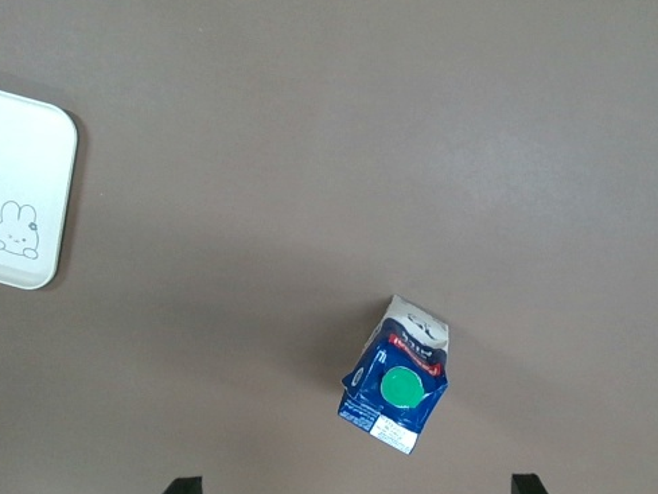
how wide would u say the round green cap seen at (403, 389) is roughly 34 mm
From this vantage point, how far off is the round green cap seen at (403, 389)? roughly 425 mm
